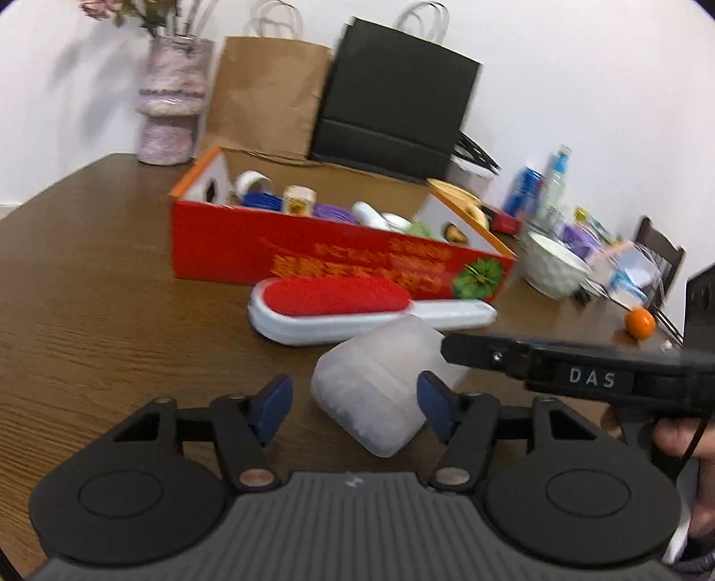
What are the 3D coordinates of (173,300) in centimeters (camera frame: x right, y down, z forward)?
(-14.5, 0.2, 23.7)

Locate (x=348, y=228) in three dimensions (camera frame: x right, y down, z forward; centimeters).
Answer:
(-0.6, -5.6, 26.5)

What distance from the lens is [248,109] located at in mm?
518

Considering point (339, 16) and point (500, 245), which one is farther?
point (339, 16)

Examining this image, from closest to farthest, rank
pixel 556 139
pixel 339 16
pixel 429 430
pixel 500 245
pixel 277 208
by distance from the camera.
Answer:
1. pixel 429 430
2. pixel 500 245
3. pixel 277 208
4. pixel 339 16
5. pixel 556 139

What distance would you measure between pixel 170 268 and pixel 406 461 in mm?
251

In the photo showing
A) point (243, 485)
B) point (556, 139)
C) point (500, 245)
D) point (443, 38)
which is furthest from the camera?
point (556, 139)

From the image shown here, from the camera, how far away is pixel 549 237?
640 mm

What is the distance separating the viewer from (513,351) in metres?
0.148

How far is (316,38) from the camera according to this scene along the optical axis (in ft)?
1.656

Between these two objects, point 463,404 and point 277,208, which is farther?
point 277,208

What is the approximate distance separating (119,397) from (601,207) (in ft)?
3.849

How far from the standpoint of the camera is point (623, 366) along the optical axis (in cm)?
10.9

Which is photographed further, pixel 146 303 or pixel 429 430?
pixel 146 303

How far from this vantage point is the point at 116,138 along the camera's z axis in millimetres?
536

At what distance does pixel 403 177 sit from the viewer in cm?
58.8

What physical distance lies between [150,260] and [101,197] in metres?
0.207

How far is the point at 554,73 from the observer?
57.5 centimetres

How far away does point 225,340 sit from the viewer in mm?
222

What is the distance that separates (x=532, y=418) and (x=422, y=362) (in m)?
0.104

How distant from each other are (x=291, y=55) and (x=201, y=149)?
24.7 centimetres

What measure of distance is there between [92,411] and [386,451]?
16.9 centimetres

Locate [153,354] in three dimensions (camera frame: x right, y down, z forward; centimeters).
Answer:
(-13.4, 3.8, 19.0)
